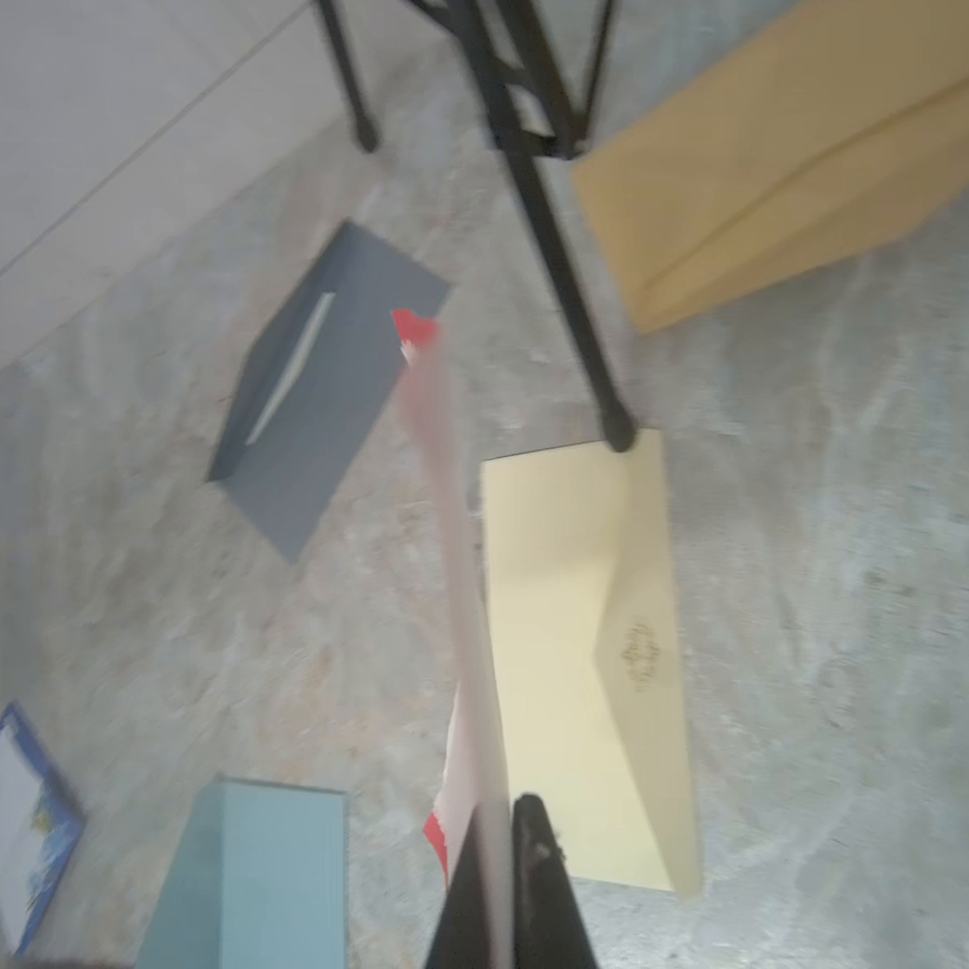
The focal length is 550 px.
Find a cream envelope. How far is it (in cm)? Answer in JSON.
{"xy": [580, 573], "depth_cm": 32.0}
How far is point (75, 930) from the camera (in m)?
0.461
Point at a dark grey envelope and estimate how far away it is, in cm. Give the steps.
Pixel: (279, 474)
Edges: (242, 510), (391, 247)
Size in pixels = sqrt((391 - 242)^2 + (510 - 247)^2) = 302 px
Real size: about 22.4 cm
Distance = focal length * real size / size in pixels = 550 * 22.4 / 302 = 40.8 cm
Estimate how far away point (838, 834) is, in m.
0.253
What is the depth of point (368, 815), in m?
0.360
